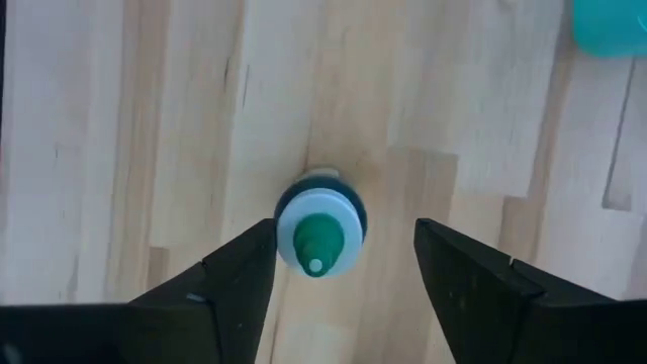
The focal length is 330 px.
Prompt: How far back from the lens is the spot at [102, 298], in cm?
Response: 20.3 cm

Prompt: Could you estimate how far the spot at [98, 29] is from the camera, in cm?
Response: 18.8 cm

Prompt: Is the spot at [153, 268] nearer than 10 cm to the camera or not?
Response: Nope

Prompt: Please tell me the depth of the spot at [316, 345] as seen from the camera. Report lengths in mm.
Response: 202 mm

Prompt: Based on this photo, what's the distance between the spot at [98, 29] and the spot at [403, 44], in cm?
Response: 17.6 cm

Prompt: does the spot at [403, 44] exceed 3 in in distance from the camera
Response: Yep

